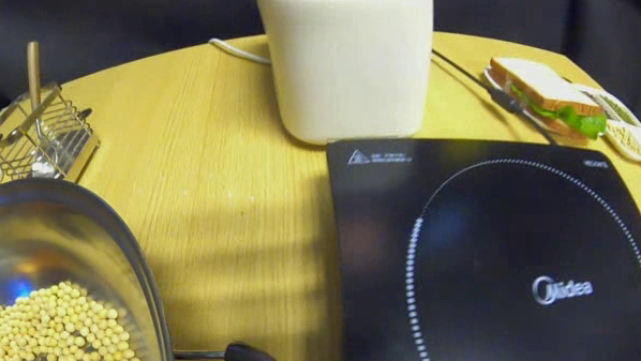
### Of the point at (57,115) and the point at (160,121), which has the smaller depth?
the point at (57,115)

### Of the point at (135,200) and the point at (398,310), which has the smaller depth?
the point at (398,310)

### Of the point at (315,264) and the point at (219,204), which has the smaller depth?
the point at (315,264)

### Depth of the point at (386,35) from the viewer?
22 cm

